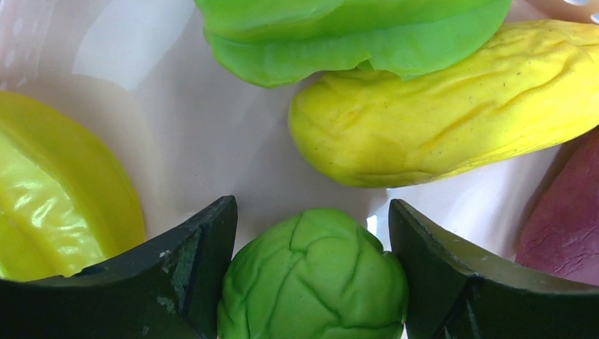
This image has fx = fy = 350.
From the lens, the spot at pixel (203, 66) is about 135 millimeters away.
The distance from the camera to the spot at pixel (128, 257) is 85 millimeters.
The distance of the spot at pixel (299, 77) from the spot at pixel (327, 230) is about 49 millimeters.
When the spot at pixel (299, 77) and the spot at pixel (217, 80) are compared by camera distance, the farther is the spot at pixel (217, 80).
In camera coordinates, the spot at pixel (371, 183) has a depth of 118 millimeters.
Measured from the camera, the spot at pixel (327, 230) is 113 millimeters away.
